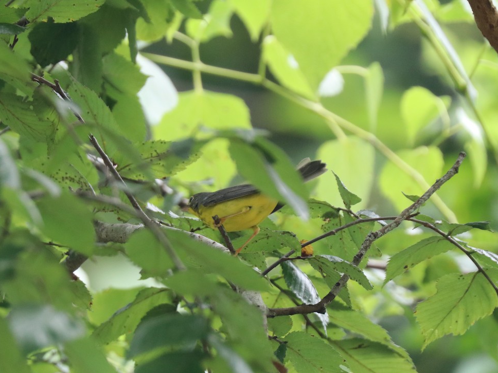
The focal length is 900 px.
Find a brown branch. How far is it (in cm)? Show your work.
Pixel: (367, 246)
Endpoints: (269, 316), (463, 157)
Apparent size = sqrt((463 - 269)^2 + (316 - 157)^2) = 251 px
Physical size ≈ 21.8 cm
Distance = focal length * physical size / apparent size = 900 * 21.8 / 251 = 78.2 cm
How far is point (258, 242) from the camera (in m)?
0.820
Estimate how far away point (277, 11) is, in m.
0.913
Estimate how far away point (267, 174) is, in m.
0.623
